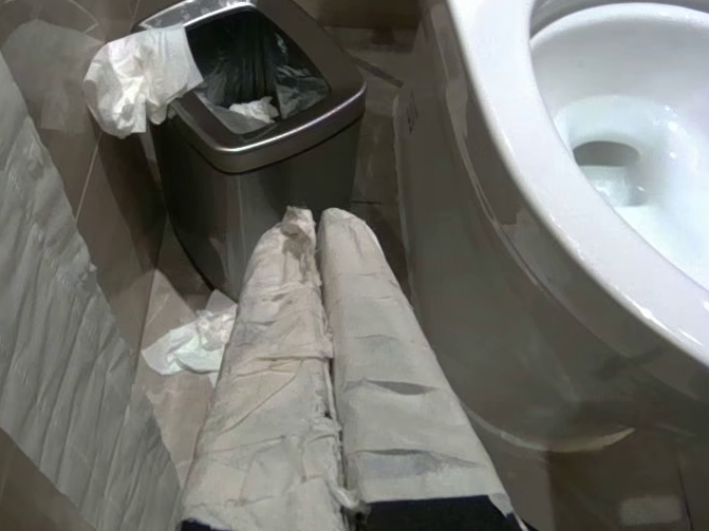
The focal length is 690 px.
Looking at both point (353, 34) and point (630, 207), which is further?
point (353, 34)

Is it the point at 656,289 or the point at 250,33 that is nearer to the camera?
the point at 656,289

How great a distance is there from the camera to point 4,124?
24.0cm

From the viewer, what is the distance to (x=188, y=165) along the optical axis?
0.676m

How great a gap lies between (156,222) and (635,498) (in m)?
0.657

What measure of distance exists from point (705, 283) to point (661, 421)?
0.459 ft

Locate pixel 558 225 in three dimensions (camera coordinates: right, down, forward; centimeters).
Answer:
(12.0, -2.4, 44.1)

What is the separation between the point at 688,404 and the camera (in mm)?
449

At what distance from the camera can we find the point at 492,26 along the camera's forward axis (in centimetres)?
53.9

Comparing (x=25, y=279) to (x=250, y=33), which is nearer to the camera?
(x=25, y=279)

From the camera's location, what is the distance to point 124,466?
44.0cm

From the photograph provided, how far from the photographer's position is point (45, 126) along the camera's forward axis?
1.688 feet

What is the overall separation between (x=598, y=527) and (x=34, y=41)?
29.04 inches

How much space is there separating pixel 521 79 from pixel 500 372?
1.196 feet

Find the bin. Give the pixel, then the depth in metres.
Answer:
(258,151), 0.626 metres

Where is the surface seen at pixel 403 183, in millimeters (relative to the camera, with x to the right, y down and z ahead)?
(63, -115, 992)

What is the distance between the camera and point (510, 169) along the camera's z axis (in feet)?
1.527

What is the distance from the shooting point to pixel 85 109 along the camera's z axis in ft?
1.975
